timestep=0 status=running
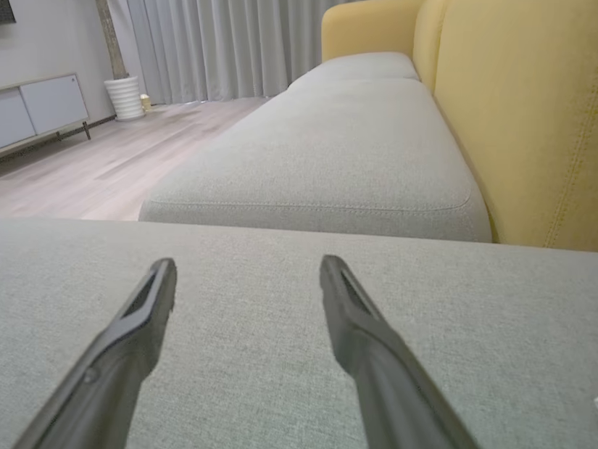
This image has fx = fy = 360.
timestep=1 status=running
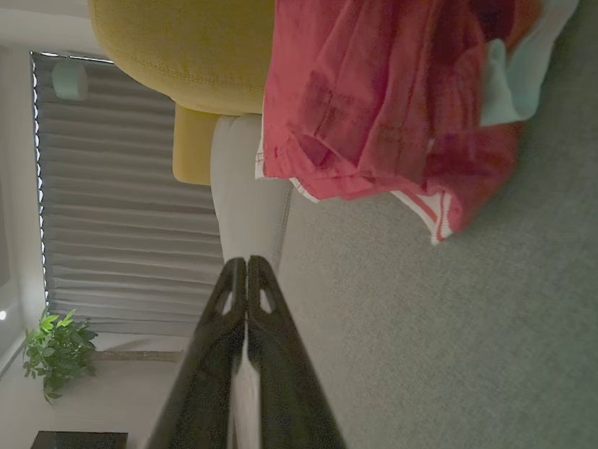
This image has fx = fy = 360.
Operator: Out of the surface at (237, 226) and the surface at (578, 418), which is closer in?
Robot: The surface at (578, 418).
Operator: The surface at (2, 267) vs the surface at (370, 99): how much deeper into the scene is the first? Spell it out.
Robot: Ten feet.
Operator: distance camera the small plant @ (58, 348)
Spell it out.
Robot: Ten feet.
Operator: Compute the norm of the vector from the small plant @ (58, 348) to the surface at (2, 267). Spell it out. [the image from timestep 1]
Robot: Three feet.
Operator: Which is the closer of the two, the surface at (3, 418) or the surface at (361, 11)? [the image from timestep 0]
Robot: The surface at (3, 418).
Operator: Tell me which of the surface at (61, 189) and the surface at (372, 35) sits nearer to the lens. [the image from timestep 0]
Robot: The surface at (61, 189).
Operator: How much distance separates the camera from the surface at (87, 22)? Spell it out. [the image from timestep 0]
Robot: Ten feet.
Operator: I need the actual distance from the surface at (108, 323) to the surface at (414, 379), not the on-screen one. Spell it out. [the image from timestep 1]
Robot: Fifteen feet.
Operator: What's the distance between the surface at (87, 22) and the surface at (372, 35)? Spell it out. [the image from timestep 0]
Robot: Eight feet.
